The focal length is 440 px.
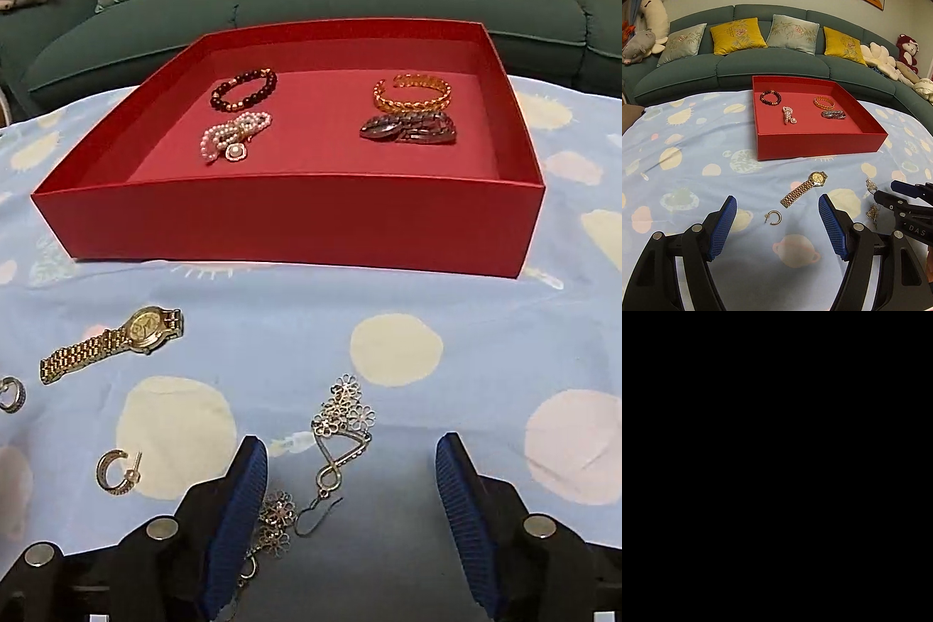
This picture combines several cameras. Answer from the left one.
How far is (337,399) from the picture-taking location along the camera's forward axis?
15.1cm

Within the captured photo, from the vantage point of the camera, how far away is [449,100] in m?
0.273

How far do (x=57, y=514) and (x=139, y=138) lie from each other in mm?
240

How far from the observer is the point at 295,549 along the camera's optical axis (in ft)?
0.396

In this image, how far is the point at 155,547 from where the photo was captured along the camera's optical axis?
0.231 feet

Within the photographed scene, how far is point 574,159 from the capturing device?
21.7 cm

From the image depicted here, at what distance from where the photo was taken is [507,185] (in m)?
0.136

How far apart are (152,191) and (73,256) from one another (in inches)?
3.46

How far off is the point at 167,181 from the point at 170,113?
17.6cm

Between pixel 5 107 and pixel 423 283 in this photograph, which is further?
pixel 5 107

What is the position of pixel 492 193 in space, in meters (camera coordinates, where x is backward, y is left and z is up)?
(-0.140, -0.063, 0.042)

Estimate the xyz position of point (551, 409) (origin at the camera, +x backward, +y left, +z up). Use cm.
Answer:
(-13.3, -8.3, -3.4)

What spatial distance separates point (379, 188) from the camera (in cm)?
15.1

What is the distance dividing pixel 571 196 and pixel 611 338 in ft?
0.303

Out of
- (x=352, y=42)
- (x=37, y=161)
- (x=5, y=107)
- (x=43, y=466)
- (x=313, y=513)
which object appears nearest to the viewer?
(x=313, y=513)

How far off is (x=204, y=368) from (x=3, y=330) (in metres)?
0.140

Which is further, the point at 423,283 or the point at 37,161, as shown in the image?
the point at 37,161

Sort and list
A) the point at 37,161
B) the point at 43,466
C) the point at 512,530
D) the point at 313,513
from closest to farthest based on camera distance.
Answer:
the point at 512,530 < the point at 313,513 < the point at 43,466 < the point at 37,161

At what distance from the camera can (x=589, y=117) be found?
0.249 metres

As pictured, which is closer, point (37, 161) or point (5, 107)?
point (37, 161)

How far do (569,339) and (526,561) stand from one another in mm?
115

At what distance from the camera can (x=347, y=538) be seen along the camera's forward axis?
4.75 inches

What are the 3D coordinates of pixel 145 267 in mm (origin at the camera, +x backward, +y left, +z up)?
(-206, 82, 22)
